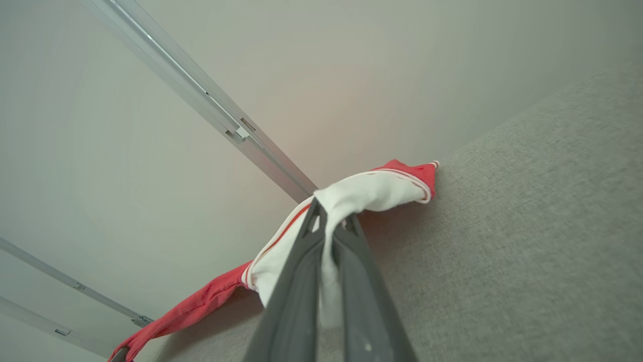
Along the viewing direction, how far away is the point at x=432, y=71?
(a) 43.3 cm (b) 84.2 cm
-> a
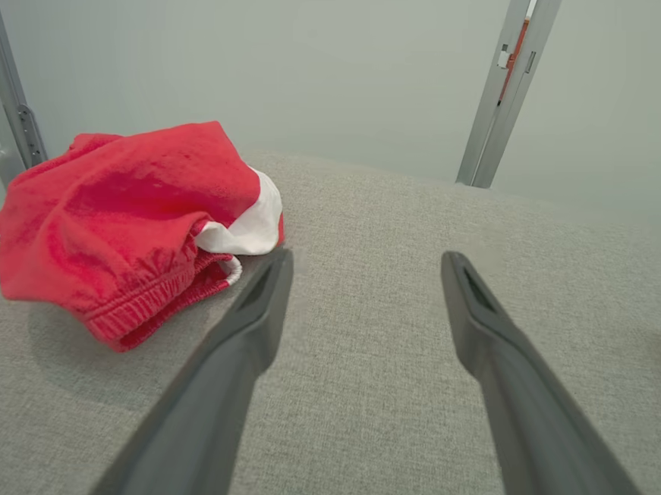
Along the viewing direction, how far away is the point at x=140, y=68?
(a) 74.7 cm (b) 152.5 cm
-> a
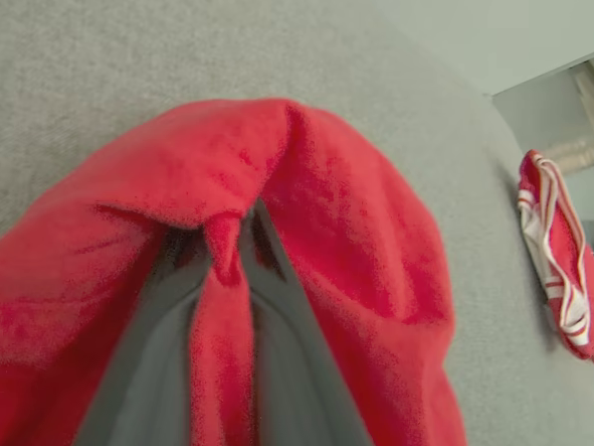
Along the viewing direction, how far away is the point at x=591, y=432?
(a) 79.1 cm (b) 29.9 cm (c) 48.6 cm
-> c
